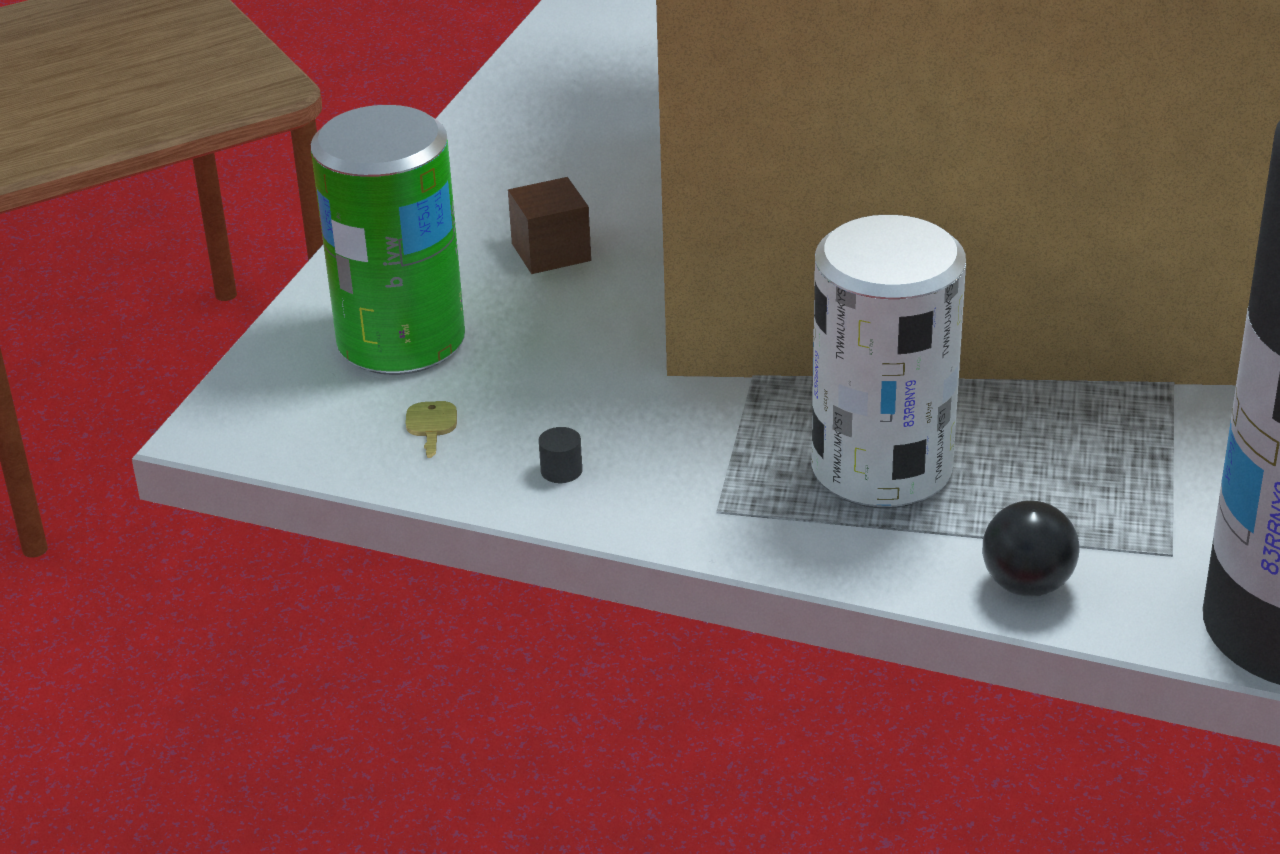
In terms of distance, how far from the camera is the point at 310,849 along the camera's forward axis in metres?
2.173

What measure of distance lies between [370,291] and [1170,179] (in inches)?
15.18

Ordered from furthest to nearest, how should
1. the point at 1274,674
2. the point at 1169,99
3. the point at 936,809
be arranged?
the point at 936,809 → the point at 1169,99 → the point at 1274,674

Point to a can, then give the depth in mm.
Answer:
(389, 238), 1096 mm

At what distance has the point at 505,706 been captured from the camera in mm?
2325

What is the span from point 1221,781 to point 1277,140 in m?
1.475

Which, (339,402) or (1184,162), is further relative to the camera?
(339,402)

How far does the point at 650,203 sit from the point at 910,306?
32.8cm

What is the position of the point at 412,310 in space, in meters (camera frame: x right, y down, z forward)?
(-0.112, -0.057, 1.123)

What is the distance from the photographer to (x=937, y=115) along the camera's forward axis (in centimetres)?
104.3

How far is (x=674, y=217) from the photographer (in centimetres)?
108.5

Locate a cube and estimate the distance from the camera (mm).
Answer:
[549,225], 1208 mm

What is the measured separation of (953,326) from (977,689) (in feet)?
4.517

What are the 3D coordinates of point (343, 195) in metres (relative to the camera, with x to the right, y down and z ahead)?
(-0.141, -0.110, 1.086)

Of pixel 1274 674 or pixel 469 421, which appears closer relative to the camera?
pixel 1274 674

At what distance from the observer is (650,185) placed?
129.3 centimetres

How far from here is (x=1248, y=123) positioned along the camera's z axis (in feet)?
3.393

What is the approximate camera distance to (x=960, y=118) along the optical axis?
1043mm

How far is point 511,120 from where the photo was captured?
4.464ft
